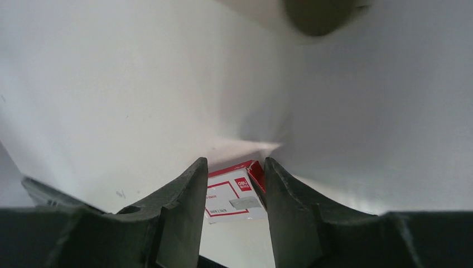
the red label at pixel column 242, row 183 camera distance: 0.15 m
